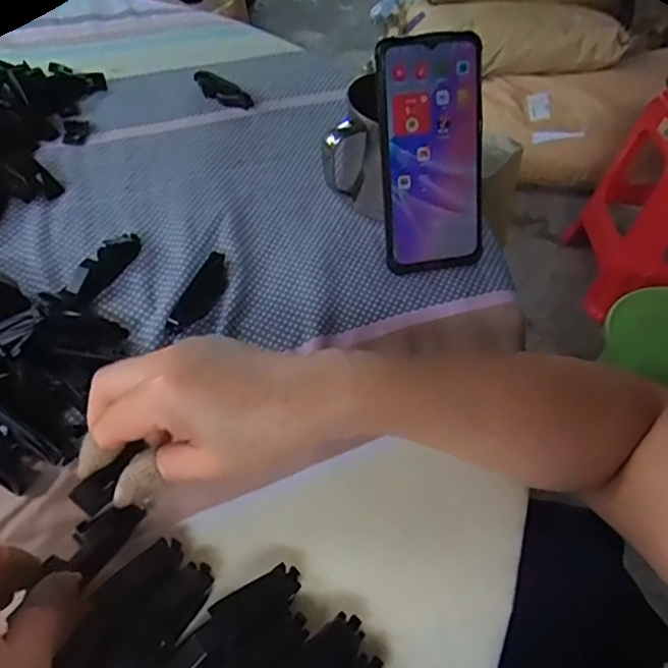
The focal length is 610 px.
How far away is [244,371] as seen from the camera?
28.3cm

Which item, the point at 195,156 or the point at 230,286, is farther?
the point at 195,156

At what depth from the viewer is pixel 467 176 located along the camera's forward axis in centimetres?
45.7

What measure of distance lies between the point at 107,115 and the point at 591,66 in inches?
85.40

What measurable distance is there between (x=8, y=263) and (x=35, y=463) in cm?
18.1

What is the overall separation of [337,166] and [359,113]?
0.06 m

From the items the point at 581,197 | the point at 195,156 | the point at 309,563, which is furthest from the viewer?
the point at 581,197

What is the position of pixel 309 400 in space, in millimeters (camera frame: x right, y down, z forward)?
(-11, 31, 278)

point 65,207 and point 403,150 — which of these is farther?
point 65,207

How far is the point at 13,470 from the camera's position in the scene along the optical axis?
325mm

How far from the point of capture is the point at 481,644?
29.8 cm

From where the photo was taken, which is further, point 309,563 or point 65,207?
point 65,207

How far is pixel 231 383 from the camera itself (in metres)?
0.28

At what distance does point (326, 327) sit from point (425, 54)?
20.1cm

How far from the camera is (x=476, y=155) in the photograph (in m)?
0.45

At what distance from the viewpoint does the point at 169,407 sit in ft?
0.87

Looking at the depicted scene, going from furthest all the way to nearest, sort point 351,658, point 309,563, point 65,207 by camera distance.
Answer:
1. point 65,207
2. point 309,563
3. point 351,658

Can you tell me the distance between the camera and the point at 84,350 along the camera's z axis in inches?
15.06

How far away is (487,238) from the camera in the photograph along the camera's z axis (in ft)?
1.61

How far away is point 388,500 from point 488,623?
77mm

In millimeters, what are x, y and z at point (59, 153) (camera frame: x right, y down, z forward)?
(-247, -163, 546)

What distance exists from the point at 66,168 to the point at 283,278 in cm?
23.7

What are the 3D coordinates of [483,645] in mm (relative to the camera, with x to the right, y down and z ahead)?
(73, 152, 297)
